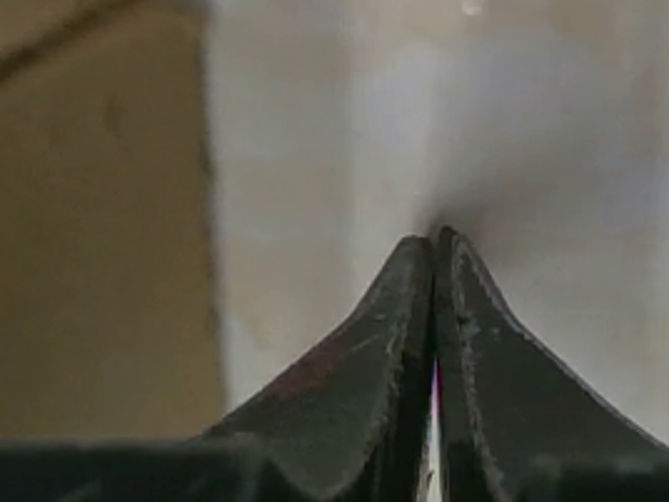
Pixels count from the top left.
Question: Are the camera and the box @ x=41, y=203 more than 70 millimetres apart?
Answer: Yep.

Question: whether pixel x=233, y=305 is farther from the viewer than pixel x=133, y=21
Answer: Yep.

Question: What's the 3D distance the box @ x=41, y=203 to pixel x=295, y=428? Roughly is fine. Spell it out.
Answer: Sixty-one millimetres.

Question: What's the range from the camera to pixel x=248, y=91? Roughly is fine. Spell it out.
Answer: One hundred forty-eight millimetres.

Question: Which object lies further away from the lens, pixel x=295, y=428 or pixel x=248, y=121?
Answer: Pixel x=248, y=121.

